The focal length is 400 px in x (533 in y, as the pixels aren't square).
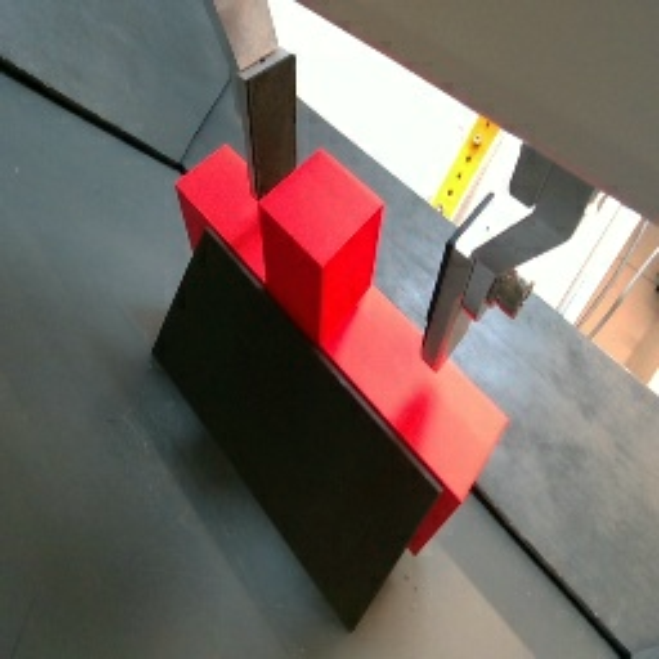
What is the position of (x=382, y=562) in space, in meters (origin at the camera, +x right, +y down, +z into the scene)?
(0.020, 0.057, 0.132)

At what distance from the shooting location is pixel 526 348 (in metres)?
0.404

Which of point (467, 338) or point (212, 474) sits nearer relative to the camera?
point (212, 474)

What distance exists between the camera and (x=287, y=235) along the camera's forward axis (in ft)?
0.427

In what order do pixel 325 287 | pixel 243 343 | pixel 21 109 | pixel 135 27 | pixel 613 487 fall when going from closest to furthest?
pixel 325 287 → pixel 243 343 → pixel 21 109 → pixel 613 487 → pixel 135 27

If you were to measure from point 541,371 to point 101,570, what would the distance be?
40.1 centimetres

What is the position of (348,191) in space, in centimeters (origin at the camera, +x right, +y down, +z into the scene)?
(0.9, -3.6, 13.7)

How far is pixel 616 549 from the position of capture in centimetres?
32.1

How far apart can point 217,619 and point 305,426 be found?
5.5 centimetres

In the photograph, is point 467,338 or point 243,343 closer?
point 243,343

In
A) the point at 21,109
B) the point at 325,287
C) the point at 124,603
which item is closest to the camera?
the point at 124,603

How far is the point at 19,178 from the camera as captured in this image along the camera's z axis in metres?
0.212

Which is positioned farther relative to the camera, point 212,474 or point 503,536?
point 503,536

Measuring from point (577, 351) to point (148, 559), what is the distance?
432 millimetres

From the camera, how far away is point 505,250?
0.095 metres

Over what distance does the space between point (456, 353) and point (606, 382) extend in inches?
5.90

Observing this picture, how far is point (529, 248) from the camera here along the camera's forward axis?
0.302 ft

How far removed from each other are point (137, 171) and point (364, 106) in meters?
0.386

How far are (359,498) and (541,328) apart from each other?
357 millimetres

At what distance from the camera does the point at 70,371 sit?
137 mm

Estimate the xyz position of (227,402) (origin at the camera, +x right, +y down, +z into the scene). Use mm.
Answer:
(-37, 21, 160)

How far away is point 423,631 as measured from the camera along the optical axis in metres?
0.161

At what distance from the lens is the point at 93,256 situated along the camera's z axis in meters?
0.205
